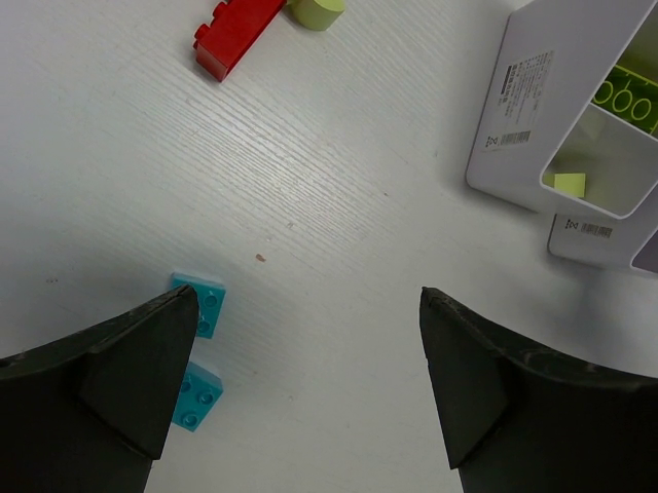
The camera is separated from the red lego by 0.216 m.
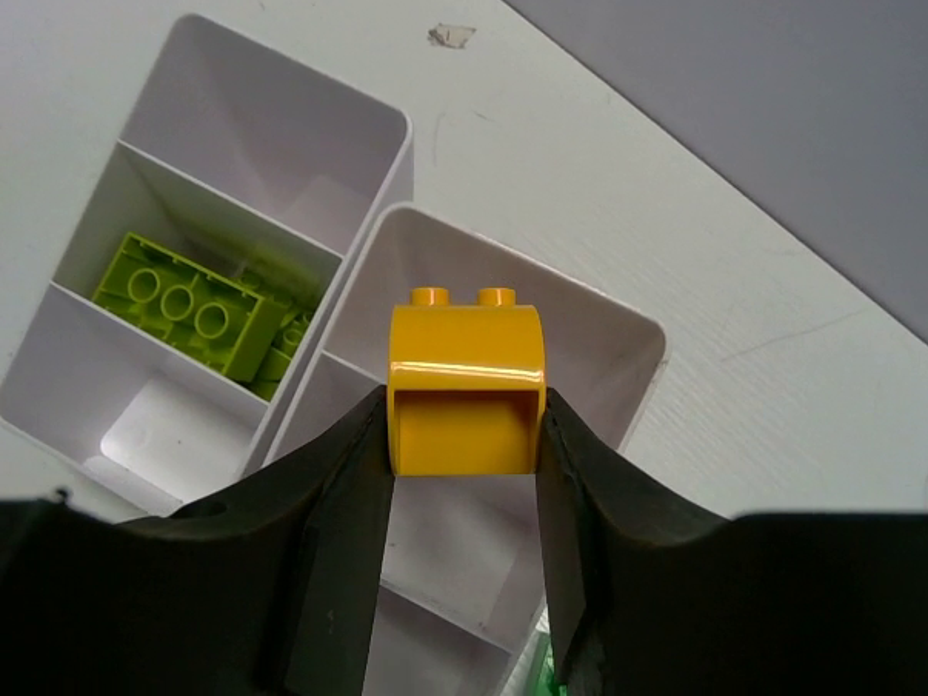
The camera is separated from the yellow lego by 0.125 m.
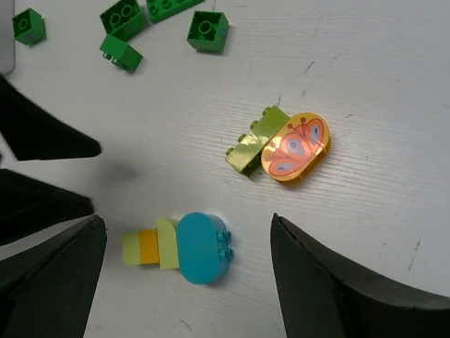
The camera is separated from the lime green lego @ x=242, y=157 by 0.315 m.
